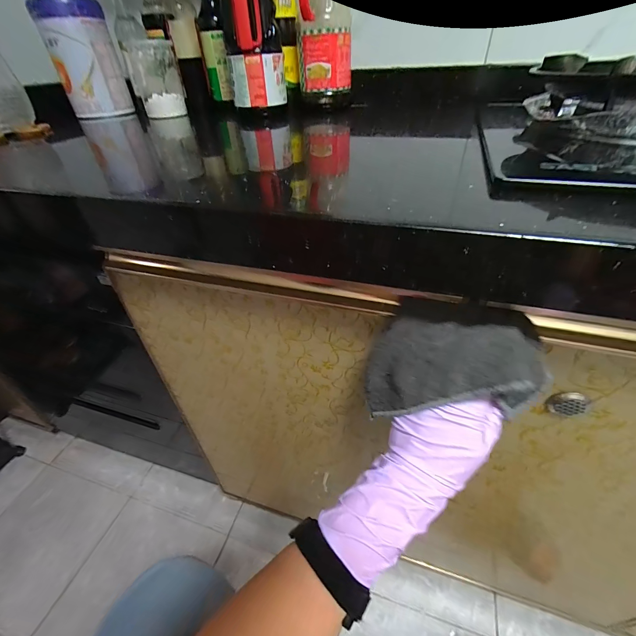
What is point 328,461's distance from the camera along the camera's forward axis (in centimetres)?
50.4

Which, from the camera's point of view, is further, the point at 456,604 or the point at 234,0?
the point at 456,604

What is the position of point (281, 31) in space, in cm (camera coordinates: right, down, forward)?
(-6.7, -52.8, 59.0)

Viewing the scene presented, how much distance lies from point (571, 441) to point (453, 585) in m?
0.60

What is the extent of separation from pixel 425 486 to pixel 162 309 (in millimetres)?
358

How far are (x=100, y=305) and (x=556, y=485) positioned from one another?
1.52m

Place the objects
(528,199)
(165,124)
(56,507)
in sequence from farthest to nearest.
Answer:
(56,507) → (165,124) → (528,199)

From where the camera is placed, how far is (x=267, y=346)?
15.24 inches

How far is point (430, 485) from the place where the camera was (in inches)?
10.04

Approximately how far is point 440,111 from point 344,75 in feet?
0.68

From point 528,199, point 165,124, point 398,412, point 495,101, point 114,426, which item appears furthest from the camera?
point 114,426

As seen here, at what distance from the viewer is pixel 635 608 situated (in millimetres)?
555

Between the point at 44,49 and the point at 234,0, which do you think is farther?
the point at 44,49

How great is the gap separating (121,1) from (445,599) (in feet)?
4.63

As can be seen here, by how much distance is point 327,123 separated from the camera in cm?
64.4

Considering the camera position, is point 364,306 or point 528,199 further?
point 528,199

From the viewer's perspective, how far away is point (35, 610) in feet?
2.34

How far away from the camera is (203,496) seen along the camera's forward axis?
0.86m

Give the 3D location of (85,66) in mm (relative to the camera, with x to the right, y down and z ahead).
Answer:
(-468, -506, 645)

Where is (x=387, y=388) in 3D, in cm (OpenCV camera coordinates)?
(6.5, 6.6, 30.2)

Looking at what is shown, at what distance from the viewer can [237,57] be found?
1.754ft

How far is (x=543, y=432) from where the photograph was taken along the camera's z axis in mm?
333

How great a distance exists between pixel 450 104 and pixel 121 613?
902 mm
